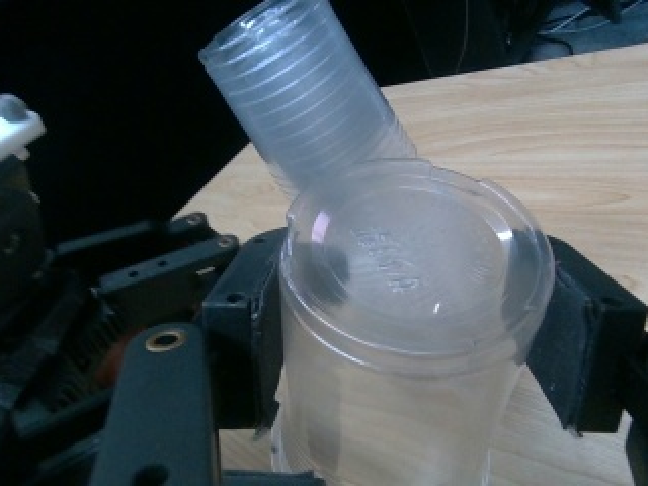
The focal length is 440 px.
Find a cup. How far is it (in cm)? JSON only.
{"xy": [416, 254], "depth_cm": 9.0}
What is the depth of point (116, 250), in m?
0.167
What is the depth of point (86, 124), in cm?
89.9
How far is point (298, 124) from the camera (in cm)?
15.6
